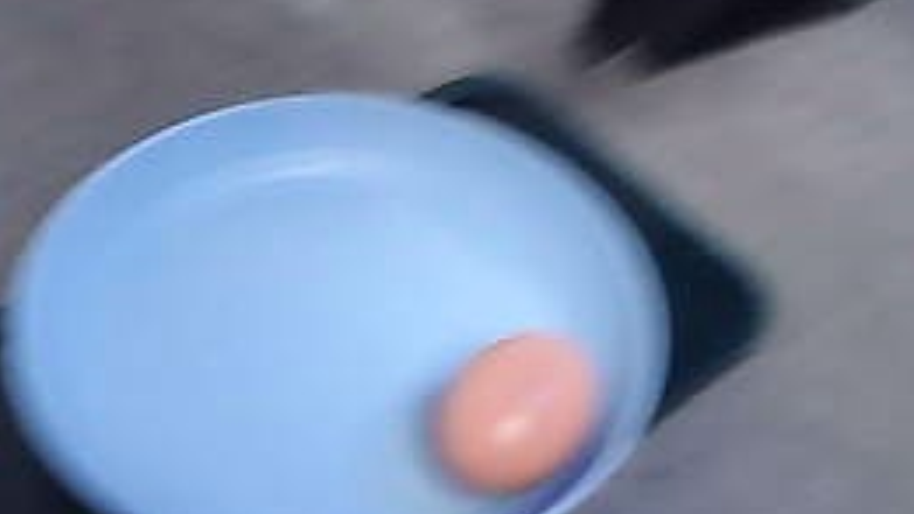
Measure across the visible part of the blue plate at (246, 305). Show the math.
True span ~ 20.9 cm
Opposite edges: (5, 339), (667, 339)
Span in pixels = 667 - 5 = 662 px
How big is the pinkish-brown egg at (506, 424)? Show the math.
True span ~ 5.4 cm
Opposite edges: (456, 475), (580, 352)
Span in pixels = sqrt((580 - 456)**2 + (475 - 352)**2) = 175 px
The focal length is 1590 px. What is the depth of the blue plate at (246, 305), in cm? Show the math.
Distance = focal length * true span / span in pixels = 1590 * 20.9 / 662 = 50.2 cm
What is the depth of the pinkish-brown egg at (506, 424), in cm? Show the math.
Distance = focal length * true span / span in pixels = 1590 * 5.4 / 175 = 49.1 cm
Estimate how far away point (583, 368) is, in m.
0.505
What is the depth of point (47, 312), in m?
0.506
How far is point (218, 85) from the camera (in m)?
0.624
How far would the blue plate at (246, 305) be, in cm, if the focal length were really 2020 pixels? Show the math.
Distance = focal length * true span / span in pixels = 2020 * 20.9 / 662 = 63.8 cm
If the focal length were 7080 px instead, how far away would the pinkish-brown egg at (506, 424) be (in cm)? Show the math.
Distance = focal length * true span / span in pixels = 7080 * 5.4 / 175 = 218.5 cm
